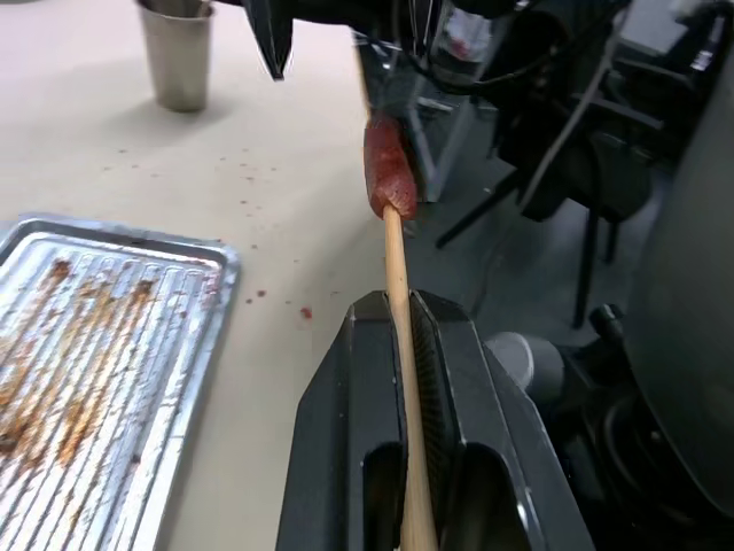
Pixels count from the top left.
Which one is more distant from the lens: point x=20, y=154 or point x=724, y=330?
point x=20, y=154
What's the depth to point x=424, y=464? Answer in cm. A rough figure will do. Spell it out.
seven centimetres
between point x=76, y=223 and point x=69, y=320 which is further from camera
point x=76, y=223
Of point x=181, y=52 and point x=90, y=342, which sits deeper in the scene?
point x=181, y=52
